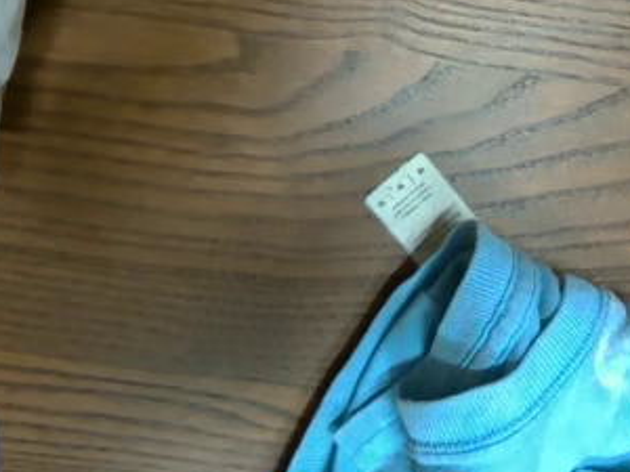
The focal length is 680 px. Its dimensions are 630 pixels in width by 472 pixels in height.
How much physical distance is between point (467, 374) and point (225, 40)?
0.134 m

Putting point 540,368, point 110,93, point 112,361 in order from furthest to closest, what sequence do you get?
point 112,361 > point 110,93 > point 540,368

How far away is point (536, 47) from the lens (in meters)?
0.225

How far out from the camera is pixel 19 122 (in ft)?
0.755

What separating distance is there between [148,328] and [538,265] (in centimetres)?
13.6

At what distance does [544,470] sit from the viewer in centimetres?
22.3

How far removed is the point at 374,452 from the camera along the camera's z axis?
237 mm

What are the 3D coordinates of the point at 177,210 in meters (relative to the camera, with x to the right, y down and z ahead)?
(-0.048, -0.009, 0.237)

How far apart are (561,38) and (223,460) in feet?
0.632

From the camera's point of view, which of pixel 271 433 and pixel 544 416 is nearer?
pixel 544 416

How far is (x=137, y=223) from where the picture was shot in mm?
238

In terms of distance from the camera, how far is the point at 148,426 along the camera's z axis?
25.5 centimetres

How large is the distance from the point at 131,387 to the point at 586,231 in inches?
6.79

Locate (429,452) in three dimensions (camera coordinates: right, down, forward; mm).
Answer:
(35, 67, 214)

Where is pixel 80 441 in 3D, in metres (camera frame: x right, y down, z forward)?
(-0.086, 0.075, 0.257)

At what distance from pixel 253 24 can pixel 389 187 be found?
0.236 ft

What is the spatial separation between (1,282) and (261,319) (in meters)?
0.093

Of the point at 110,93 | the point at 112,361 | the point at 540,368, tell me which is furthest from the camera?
the point at 112,361

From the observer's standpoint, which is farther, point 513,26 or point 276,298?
point 276,298

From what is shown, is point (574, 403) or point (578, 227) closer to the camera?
point (574, 403)

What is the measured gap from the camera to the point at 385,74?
22.7 cm

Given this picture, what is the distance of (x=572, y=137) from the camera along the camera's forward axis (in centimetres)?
23.2

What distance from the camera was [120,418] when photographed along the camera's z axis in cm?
25.4
